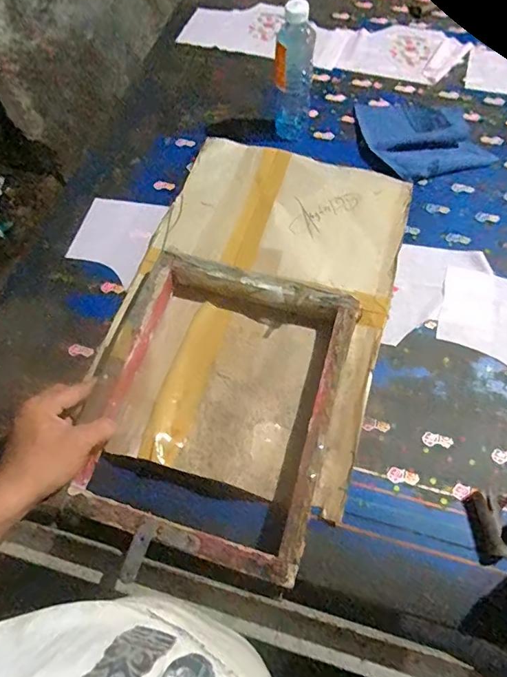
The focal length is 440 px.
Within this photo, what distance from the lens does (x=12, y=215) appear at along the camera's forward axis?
5.288 ft

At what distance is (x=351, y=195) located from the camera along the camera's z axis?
0.68 meters

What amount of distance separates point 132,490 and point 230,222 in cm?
39.7

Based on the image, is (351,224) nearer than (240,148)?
Yes

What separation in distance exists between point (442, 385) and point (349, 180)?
34.6 centimetres

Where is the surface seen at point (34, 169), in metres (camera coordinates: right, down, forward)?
(-0.786, -0.603, 1.607)

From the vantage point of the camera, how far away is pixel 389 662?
0.42 metres

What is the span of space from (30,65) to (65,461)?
137.6 centimetres

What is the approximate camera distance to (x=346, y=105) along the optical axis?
2.639 feet

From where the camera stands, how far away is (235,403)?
518 millimetres

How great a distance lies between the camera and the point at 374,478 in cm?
48.9

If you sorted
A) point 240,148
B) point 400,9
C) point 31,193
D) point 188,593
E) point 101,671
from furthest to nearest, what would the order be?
point 31,193 → point 400,9 → point 240,148 → point 188,593 → point 101,671

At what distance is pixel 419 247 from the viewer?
635 millimetres

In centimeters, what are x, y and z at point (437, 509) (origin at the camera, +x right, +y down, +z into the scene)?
(19.7, 18.4, 47.3)

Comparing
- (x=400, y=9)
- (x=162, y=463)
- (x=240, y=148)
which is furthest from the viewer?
(x=400, y=9)

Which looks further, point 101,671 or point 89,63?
point 89,63

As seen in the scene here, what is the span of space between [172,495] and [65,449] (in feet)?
0.43

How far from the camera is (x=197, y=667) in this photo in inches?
12.72

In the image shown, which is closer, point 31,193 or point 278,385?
point 278,385

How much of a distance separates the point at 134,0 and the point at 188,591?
2.05 meters

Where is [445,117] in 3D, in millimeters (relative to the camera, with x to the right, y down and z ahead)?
(332, -381, 777)

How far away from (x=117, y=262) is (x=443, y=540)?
1.832 ft

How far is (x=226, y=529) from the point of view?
1.567 feet
